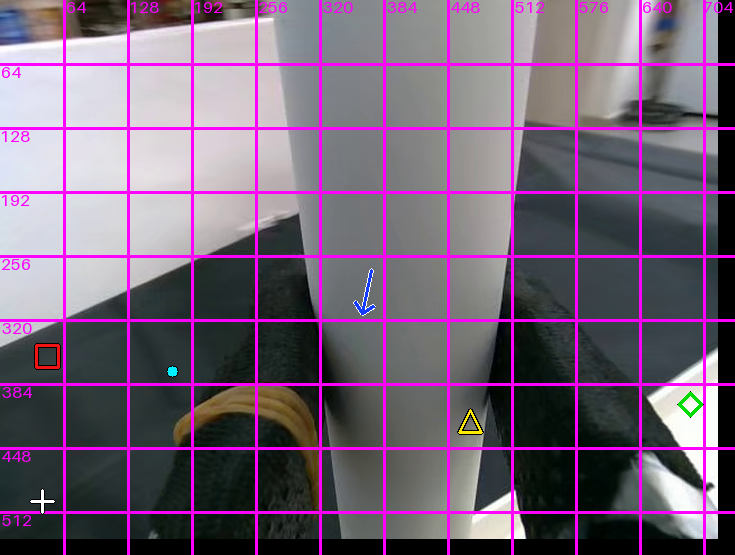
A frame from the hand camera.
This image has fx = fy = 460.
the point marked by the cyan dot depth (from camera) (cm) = 31
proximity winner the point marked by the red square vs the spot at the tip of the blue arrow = spot at the tip of the blue arrow
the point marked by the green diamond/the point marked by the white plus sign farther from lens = point marked by the green diamond
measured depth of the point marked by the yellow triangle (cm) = 8
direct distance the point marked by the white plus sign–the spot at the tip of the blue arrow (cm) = 27
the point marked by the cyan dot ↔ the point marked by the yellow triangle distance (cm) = 28
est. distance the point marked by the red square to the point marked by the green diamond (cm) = 43
